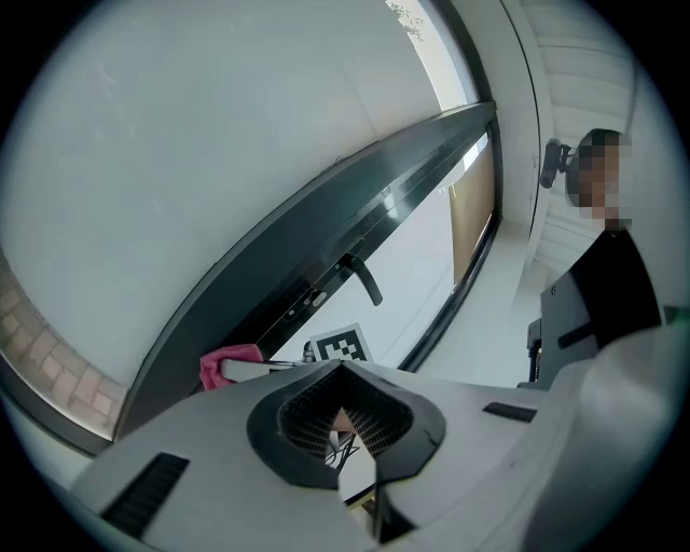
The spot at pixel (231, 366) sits 0.16 meters from the camera.
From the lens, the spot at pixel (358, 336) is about 0.20 meters away.
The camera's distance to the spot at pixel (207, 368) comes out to 0.15 meters.
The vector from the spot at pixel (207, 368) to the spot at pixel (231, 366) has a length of 0.04 meters.
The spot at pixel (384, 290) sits 0.49 meters from the camera.
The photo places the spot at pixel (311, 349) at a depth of 0.18 meters.
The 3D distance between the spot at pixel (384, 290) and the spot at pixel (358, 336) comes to 0.30 meters.
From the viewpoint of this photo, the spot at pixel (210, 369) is 0.16 meters away.
